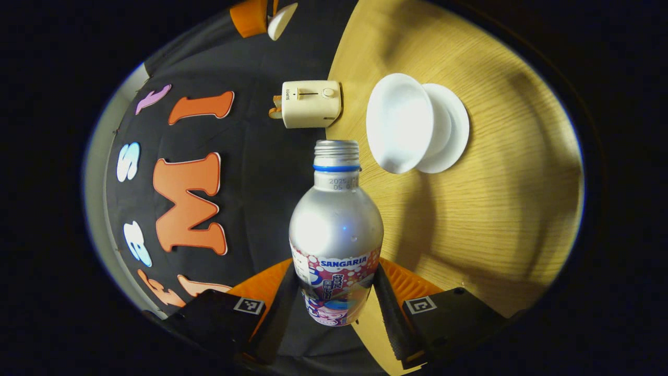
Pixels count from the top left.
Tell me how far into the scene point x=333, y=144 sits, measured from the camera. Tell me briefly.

Its depth is about 8.7 cm.

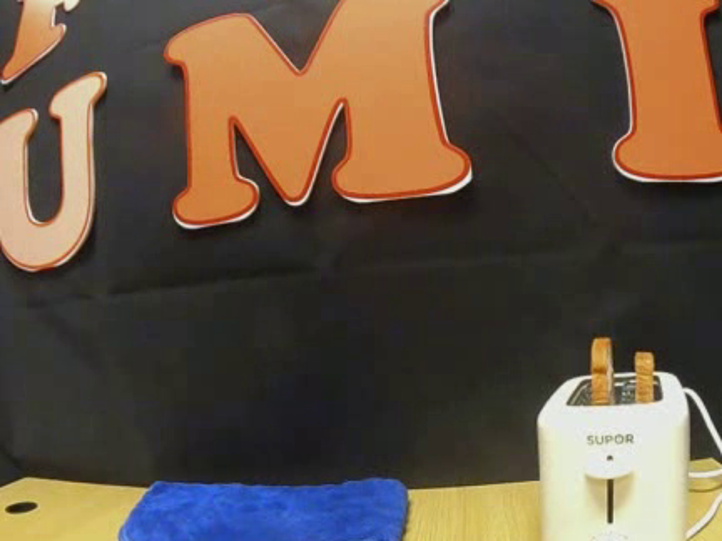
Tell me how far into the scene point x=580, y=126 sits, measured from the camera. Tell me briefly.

Its depth is about 53.3 cm.

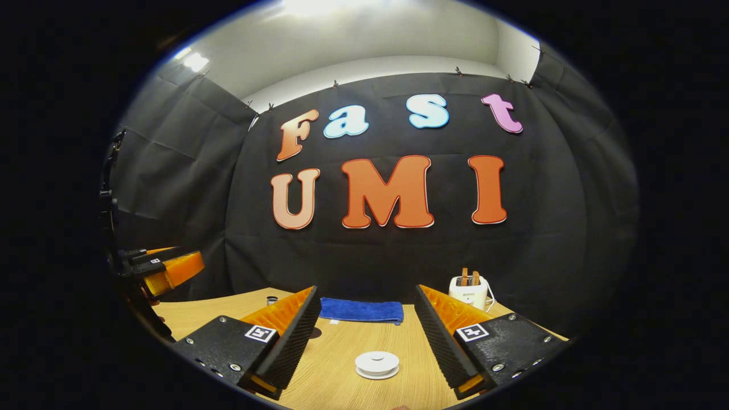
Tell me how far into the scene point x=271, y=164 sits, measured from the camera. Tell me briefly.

Its depth is about 92.4 cm.

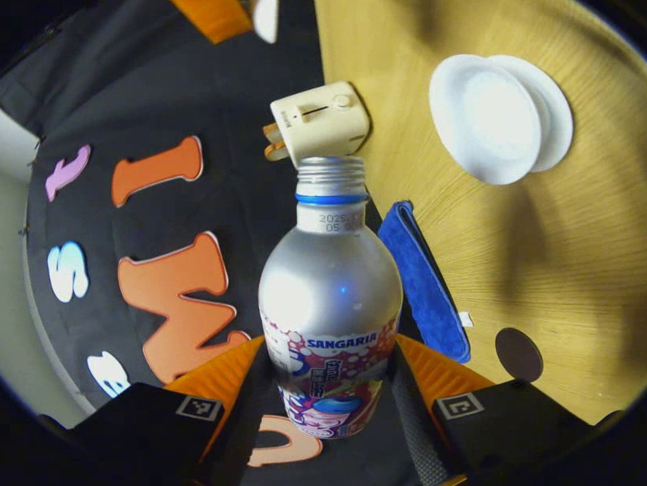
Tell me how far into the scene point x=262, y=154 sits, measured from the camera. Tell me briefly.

Its depth is about 58.9 cm.

